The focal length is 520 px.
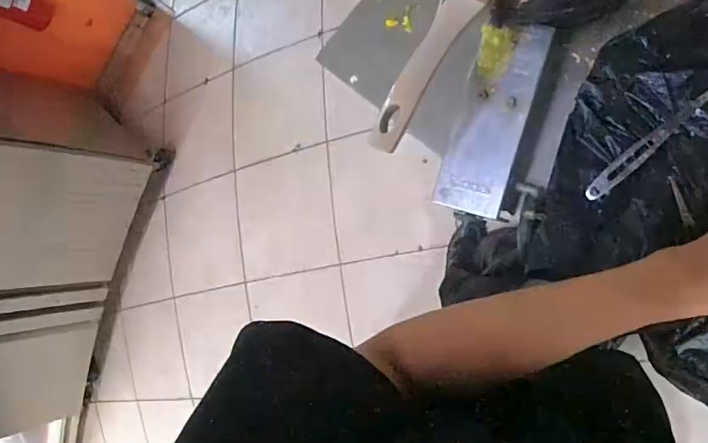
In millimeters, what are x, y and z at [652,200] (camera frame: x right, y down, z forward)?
(352, -34, 554)

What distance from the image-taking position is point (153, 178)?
197.3 centimetres

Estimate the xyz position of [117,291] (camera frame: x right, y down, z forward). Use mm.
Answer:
(-993, 235, 1977)

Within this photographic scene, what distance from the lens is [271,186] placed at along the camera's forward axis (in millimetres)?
1767

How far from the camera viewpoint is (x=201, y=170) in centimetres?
188.0

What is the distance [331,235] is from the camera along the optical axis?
65.47 inches

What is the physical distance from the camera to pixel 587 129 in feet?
1.930

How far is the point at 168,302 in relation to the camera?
6.327 ft

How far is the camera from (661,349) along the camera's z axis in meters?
0.529

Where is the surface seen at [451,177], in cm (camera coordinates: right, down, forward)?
(11.3, -5.2, 60.8)

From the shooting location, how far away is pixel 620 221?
572mm

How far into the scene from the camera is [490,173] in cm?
58.5
